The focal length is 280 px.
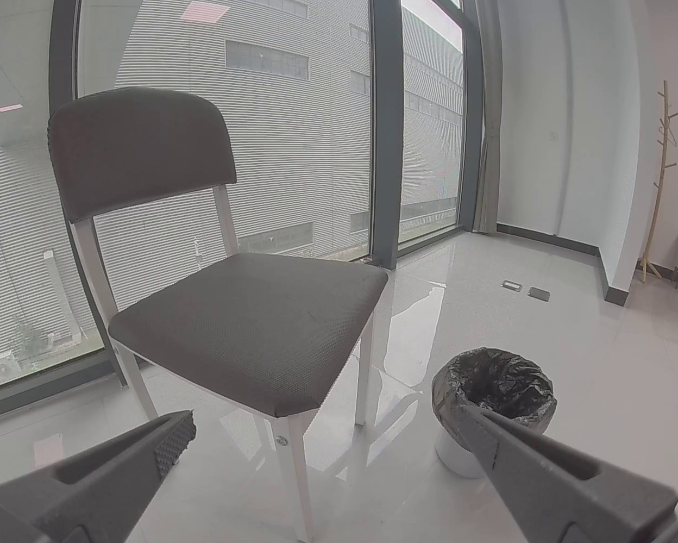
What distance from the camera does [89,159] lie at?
1.017 feet

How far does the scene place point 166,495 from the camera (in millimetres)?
448

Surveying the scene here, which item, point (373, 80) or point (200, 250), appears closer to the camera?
point (200, 250)

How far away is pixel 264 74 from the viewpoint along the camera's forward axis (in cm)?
100.0

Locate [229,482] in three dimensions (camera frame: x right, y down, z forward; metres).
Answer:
(-0.239, 0.477, 0.511)

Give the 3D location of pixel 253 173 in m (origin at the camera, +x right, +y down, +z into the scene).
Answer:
(-0.351, -0.411, 1.101)

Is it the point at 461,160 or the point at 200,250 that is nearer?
the point at 200,250

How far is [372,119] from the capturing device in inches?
60.18

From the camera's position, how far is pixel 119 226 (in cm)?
76.8

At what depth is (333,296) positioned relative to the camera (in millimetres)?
429

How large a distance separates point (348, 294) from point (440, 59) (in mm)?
2409

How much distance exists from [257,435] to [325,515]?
27.2 cm

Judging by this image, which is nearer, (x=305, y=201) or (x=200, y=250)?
(x=200, y=250)

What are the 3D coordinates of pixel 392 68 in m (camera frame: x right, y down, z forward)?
(0.309, -1.105, 1.332)

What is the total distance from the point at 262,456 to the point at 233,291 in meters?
0.442

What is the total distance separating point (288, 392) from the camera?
255 millimetres

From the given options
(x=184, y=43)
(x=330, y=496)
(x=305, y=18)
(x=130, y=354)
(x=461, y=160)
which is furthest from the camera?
(x=461, y=160)

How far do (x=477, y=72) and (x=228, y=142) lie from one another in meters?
2.745

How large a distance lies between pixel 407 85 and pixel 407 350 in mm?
1661

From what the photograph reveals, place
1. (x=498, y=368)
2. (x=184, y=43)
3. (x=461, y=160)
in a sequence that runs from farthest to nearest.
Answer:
(x=461, y=160) > (x=184, y=43) > (x=498, y=368)

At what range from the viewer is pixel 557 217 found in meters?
2.383

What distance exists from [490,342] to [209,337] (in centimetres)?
108.5

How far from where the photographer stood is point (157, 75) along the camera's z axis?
0.712 meters
